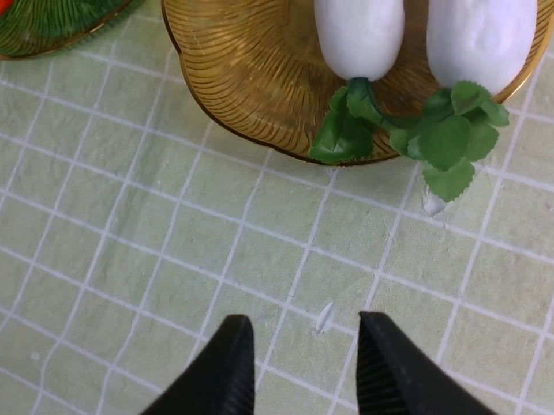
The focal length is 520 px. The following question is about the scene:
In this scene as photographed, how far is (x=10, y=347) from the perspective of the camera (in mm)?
388

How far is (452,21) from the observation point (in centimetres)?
27.6

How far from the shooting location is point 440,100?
286 millimetres

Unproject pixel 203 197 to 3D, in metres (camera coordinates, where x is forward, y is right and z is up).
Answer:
(0.366, -0.051, 0.007)

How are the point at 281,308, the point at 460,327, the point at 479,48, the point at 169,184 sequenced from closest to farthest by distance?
the point at 479,48, the point at 460,327, the point at 281,308, the point at 169,184

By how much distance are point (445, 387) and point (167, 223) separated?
307 mm

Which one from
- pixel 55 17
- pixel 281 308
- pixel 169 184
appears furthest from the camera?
pixel 55 17

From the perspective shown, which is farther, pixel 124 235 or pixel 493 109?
pixel 124 235

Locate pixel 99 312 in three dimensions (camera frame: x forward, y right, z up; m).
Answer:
(0.372, -0.125, -0.075)

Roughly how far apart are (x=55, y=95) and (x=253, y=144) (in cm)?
17.2

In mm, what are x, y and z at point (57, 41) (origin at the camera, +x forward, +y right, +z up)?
(414, -170, 129)

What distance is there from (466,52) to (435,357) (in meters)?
0.17

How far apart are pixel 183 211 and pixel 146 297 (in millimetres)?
65

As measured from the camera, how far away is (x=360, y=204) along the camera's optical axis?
0.33 m

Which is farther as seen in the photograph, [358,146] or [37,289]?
[37,289]

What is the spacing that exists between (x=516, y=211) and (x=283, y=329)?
159 millimetres

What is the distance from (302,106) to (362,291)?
13.0 cm

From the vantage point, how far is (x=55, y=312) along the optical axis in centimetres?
38.2

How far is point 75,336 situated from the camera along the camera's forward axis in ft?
1.23

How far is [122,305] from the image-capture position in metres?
0.37

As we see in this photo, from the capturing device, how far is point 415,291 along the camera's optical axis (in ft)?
1.03

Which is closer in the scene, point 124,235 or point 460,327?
point 460,327

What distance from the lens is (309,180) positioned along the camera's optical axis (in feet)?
1.14
